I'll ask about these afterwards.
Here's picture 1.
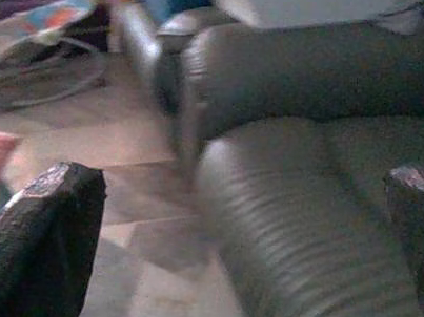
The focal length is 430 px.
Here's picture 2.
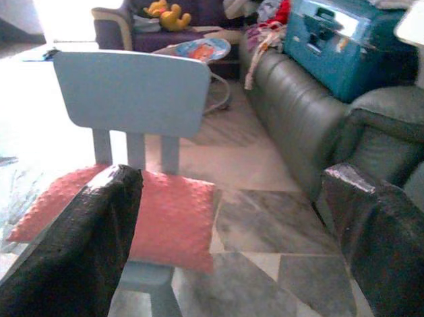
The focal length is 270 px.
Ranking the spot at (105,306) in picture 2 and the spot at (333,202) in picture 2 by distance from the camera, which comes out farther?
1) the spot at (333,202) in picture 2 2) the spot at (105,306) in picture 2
1)
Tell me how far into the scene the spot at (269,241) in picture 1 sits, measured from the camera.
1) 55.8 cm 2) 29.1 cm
1)
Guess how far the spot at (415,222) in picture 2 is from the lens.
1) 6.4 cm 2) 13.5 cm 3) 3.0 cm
1)
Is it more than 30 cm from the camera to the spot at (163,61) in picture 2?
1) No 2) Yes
2)
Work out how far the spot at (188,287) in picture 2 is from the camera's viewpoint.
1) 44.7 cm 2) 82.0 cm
2)
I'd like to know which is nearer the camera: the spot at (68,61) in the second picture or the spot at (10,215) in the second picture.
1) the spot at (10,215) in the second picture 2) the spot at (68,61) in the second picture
2)
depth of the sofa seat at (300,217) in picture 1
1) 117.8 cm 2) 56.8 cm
2)
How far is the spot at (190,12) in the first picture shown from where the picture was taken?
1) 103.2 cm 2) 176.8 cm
1)
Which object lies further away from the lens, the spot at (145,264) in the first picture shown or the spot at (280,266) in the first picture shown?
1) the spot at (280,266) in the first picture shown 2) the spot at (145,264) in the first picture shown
2)
